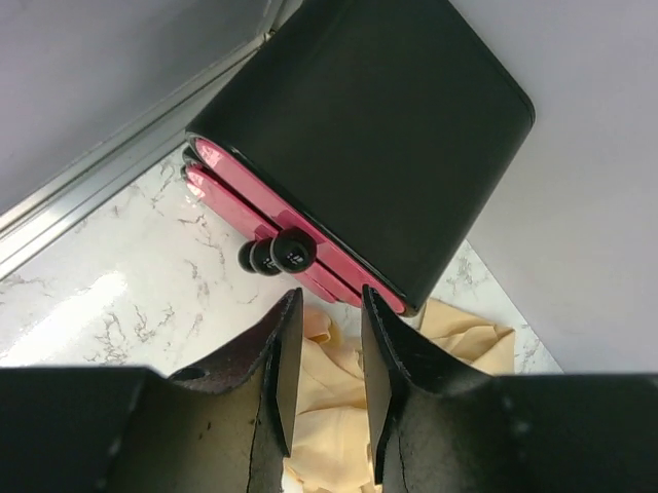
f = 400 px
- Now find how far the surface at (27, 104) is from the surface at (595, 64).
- roughly 372 mm
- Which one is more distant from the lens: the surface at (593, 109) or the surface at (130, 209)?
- the surface at (130, 209)
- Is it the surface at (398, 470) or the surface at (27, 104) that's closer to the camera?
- the surface at (398, 470)
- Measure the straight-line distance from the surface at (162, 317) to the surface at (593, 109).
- roughly 394 mm
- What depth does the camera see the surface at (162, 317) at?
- roughly 374 mm
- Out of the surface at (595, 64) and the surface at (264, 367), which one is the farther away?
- the surface at (595, 64)
